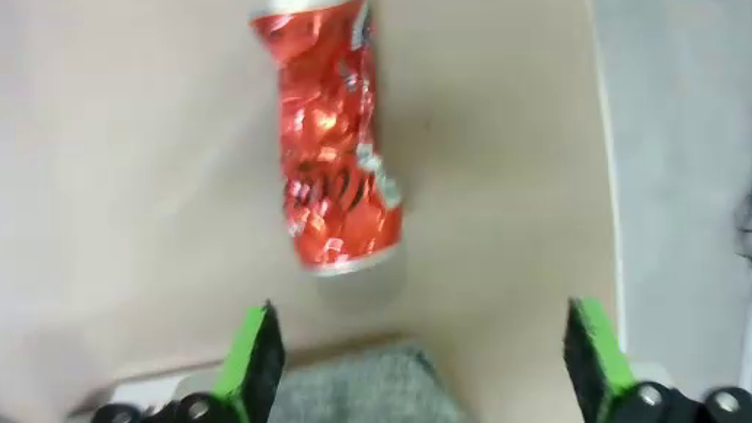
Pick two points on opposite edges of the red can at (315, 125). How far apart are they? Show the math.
True size ≈ 4.4 cm
Edges: (280, 132), (375, 116)
Apparent size = √((375 − 280)² + (132 − 116)²) = 96 px
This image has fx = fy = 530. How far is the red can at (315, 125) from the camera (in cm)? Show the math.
Distance = focal length × true size ÷ apparent size = 530 × 4.4 ÷ 96 = 24.3 cm
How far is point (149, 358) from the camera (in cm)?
29.0
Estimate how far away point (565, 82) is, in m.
0.27
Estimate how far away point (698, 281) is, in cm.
132.2
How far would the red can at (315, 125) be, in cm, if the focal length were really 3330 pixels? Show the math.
Distance = focal length × true size ÷ apparent size = 3330 × 4.4 ÷ 96 = 152.6 cm
